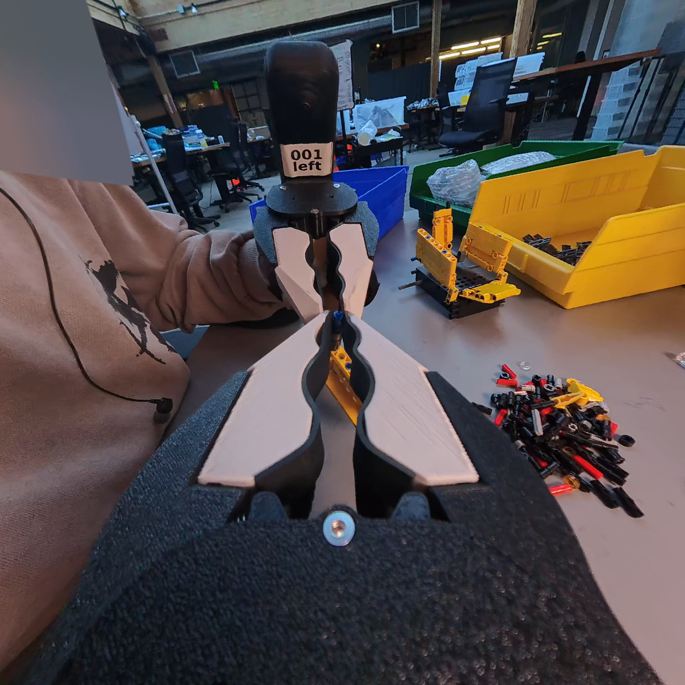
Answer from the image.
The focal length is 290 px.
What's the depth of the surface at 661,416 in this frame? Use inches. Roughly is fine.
8 inches
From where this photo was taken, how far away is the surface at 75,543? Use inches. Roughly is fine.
6 inches
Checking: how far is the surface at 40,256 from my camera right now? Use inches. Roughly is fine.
8 inches
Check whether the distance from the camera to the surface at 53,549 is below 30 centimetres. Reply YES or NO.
YES
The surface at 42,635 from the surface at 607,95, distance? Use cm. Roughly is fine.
691 centimetres
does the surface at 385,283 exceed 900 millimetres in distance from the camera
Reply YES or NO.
NO
